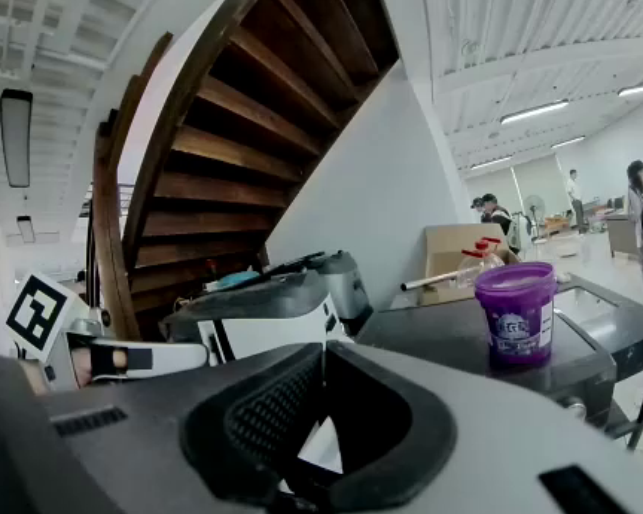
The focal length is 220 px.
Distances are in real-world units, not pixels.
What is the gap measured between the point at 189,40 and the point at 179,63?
12.7 centimetres

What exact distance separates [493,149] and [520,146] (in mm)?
562

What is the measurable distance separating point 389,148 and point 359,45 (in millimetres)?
786

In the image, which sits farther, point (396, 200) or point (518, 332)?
point (396, 200)

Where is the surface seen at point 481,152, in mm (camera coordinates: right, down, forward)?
(3319, -2088, 3766)

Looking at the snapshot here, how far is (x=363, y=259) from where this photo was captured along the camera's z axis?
186.3cm

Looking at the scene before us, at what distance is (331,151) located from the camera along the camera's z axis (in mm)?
1773

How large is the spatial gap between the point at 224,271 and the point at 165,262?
674mm

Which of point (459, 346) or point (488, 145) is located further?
point (488, 145)

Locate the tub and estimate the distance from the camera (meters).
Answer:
(517, 313), 0.322 meters

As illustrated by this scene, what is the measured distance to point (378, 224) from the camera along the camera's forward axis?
1758 mm

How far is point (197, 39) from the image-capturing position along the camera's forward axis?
2.362ft

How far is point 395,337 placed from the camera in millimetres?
643

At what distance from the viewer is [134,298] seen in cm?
151.2

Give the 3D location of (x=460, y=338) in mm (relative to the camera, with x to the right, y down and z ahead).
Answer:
(351, 215, 511)

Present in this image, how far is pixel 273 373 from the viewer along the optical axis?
0.271 ft

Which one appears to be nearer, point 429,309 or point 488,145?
point 429,309

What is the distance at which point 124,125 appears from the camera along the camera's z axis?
915 mm
